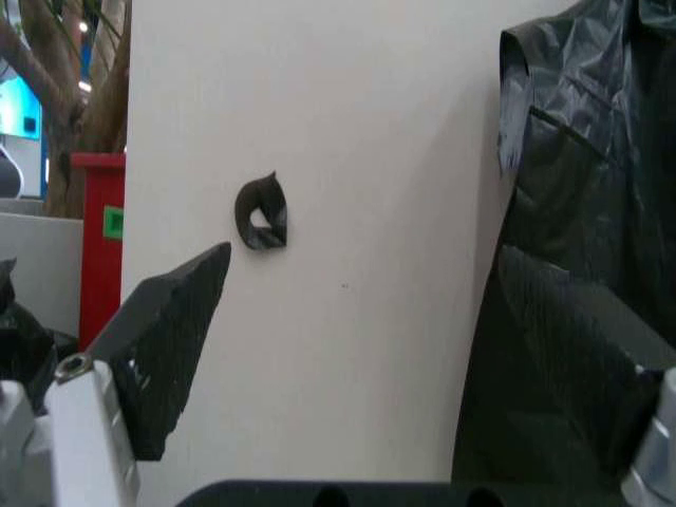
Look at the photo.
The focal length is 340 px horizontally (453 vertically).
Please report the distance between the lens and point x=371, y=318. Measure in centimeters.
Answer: 40.4 centimeters
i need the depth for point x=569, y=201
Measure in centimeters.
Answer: 31.0 centimeters
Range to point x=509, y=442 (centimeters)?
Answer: 32.8 centimeters
